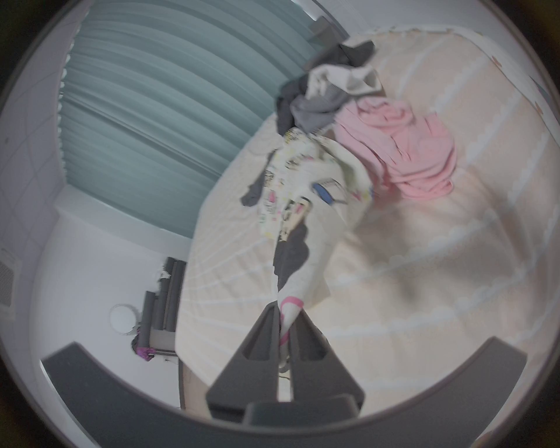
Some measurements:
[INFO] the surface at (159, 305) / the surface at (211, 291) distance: 2153 mm
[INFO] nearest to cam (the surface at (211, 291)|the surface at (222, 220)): the surface at (211, 291)
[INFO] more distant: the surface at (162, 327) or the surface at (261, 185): the surface at (162, 327)
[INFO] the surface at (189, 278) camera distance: 958 mm
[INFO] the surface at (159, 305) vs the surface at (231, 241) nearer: the surface at (231, 241)
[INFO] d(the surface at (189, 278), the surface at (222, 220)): 566 mm
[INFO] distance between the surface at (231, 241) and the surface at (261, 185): 253 mm
